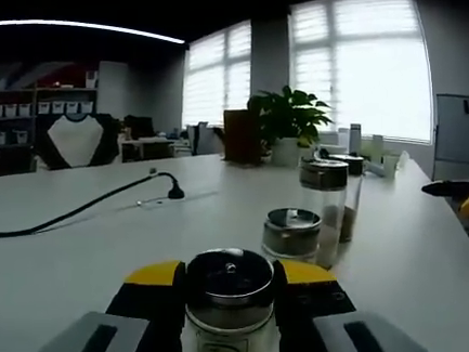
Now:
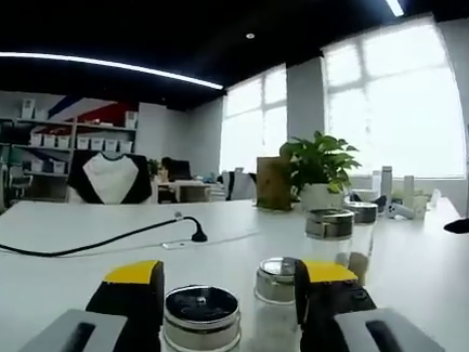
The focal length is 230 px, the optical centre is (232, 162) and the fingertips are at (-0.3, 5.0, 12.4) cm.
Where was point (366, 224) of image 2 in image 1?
[354, 177]
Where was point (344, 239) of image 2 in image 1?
[339, 191]
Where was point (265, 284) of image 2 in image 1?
[274, 237]
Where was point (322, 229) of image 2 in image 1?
[317, 178]
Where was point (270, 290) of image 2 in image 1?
[280, 244]
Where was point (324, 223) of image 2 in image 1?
[320, 172]
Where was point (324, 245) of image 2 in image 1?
[319, 195]
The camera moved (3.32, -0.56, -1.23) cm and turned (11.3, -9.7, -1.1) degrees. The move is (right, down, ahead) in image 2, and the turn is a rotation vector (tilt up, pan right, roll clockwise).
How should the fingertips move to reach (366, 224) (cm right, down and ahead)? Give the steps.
Same point in image 1: (354, 177)
Lens distortion: too large to triangulate
Estimated depth: about 25.6 cm
Right of the camera: about 17.7 cm
Down from the camera: about 8.2 cm
From the fingertips = (right, down, depth) - fingertips = (17.7, 8.2, 25.6) - (-0.3, 5.0, 12.4) = (18.0, 3.2, 13.2) cm
Between the fingers? no
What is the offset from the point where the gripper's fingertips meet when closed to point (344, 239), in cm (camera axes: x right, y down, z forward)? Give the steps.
Same point in image 1: (339, 191)
Lens distortion: too large to triangulate
Estimated depth: about 20.3 cm
Right of the camera: about 11.4 cm
Down from the camera: about 7.9 cm
From the fingertips = (right, down, depth) - fingertips = (11.4, 7.9, 20.3) - (-0.3, 5.0, 12.4) = (11.7, 2.9, 7.9) cm
Between the fingers? no
